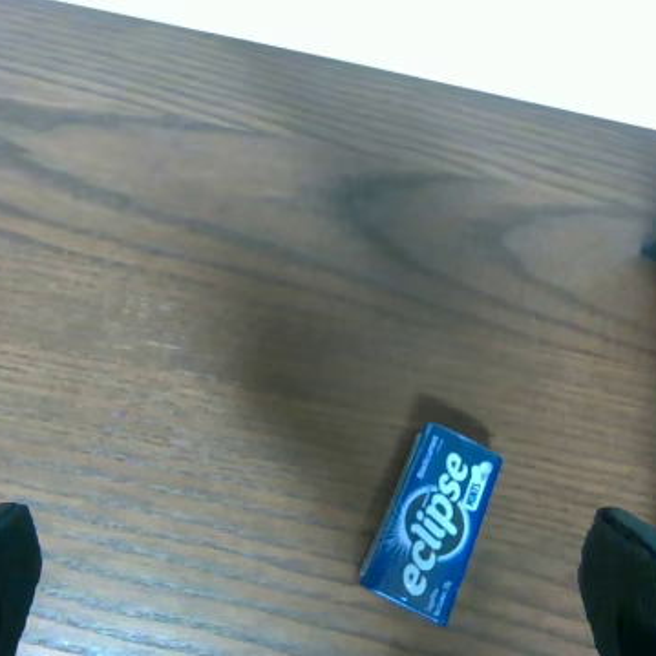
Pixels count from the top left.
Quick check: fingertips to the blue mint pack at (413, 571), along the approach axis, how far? Approximately 0.107 meters.
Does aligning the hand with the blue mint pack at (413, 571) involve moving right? yes
